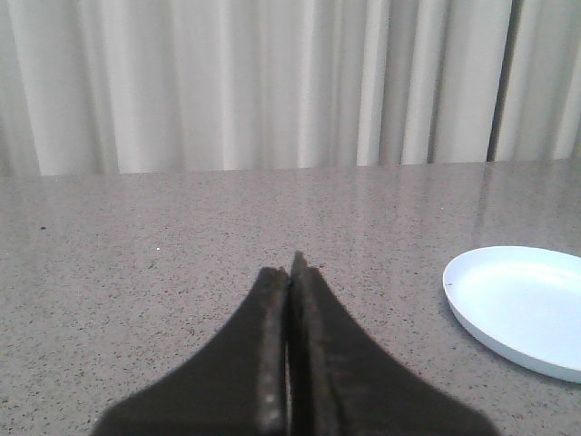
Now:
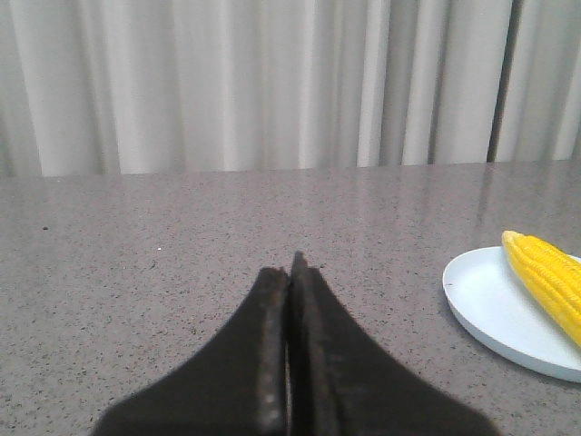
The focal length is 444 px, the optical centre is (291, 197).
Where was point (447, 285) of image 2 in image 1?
[447, 285]
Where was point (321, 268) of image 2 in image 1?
[321, 268]
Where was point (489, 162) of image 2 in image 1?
[489, 161]
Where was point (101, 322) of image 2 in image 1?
[99, 322]
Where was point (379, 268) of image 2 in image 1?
[378, 268]
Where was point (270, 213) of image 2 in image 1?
[270, 213]
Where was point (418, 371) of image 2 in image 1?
[419, 372]
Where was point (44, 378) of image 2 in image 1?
[41, 379]
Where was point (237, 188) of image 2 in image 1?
[236, 187]
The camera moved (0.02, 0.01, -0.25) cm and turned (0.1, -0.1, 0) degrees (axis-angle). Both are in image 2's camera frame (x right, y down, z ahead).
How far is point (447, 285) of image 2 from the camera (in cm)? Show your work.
Same point in image 1: (447, 285)
Lens distortion: small
Corrected for the turn = (447, 285) rotated by (-0.1, 0.1, 0) degrees = (448, 286)
Parallax in x = 448 − 447 = 1 px, too small to triangulate
Depth by eye ≈ 42.1 cm
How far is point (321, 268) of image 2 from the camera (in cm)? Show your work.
Same point in image 1: (321, 268)
Lens distortion: small
Corrected for the turn = (321, 268) rotated by (-0.1, 0.1, 0) degrees = (322, 269)
Parallax in x = 322 − 321 = 1 px, too small to triangulate
Depth by eye ≈ 47.2 cm
